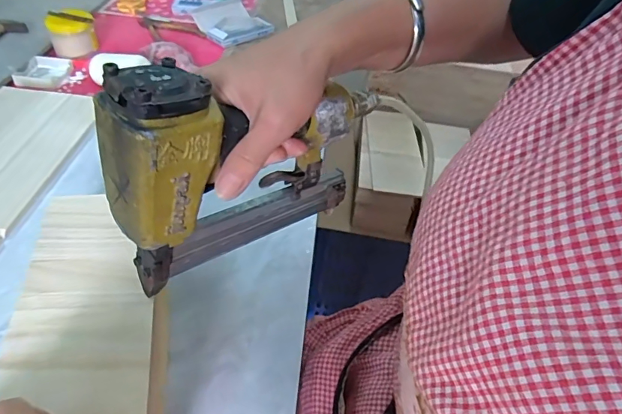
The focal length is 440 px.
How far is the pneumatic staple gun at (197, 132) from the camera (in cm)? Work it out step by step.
Edge pixels: (94, 101), (378, 101)
Actual size ≈ 20.8 cm
Apparent size = 378 - 94 = 284 px
Distance = focal length * actual size / apparent size = 440 * 20.8 / 284 = 32.2 cm
